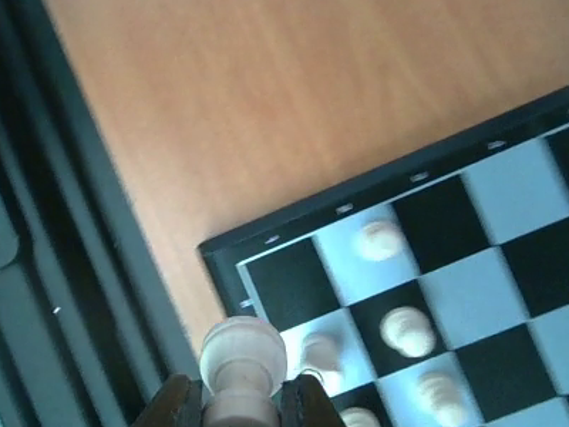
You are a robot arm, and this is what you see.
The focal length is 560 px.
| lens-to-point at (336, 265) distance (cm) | 22.7 |
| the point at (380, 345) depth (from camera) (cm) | 22.6 |
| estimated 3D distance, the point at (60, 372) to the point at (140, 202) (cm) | 8.8 |
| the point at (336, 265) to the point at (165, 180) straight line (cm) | 8.4 |
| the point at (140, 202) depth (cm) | 24.5 |
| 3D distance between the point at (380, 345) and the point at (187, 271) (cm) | 8.8 |
